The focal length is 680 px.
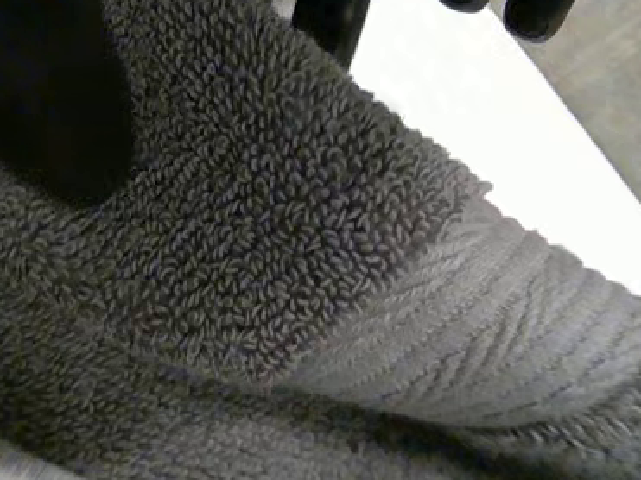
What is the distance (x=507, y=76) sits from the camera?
0.553 metres

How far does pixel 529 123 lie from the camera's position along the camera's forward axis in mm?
516

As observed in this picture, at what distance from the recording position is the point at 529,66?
627mm

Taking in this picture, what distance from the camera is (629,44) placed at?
1.985 ft

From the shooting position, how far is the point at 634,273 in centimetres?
47.6

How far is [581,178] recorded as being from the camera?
1.735ft

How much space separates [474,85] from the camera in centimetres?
47.6

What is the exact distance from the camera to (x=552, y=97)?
613mm

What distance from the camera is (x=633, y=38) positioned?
60.4 cm
